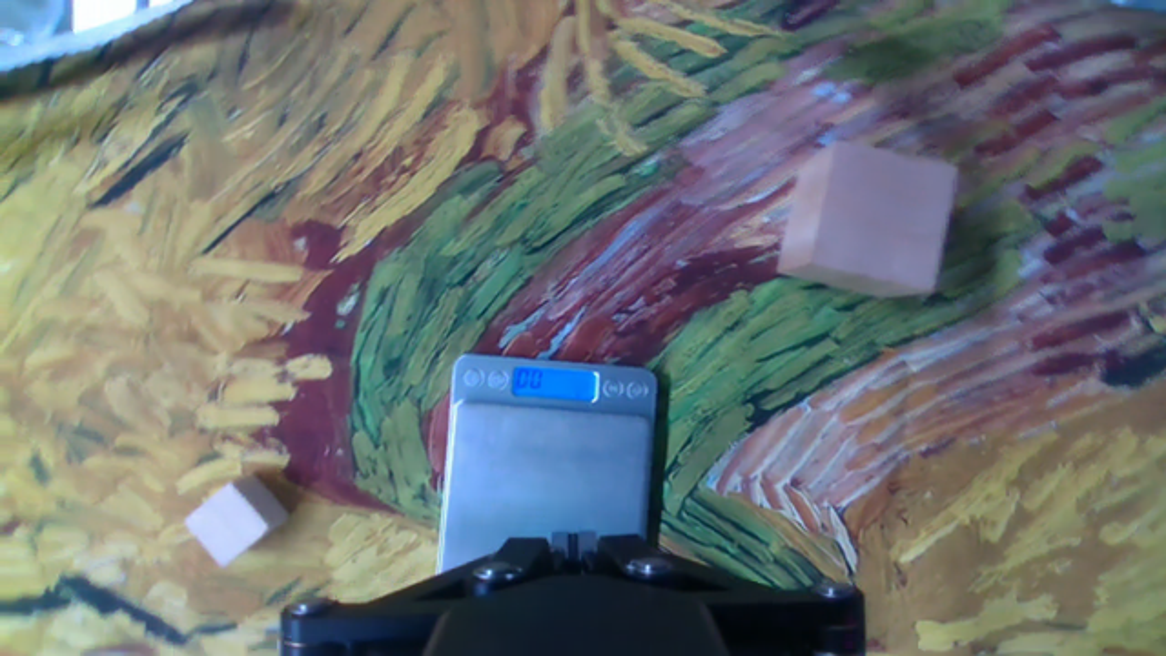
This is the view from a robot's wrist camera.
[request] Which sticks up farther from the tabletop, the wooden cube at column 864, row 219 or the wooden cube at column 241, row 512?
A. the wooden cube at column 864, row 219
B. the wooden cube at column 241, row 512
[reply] A.
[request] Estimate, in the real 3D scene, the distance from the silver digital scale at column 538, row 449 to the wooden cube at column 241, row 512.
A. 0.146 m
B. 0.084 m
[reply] A.
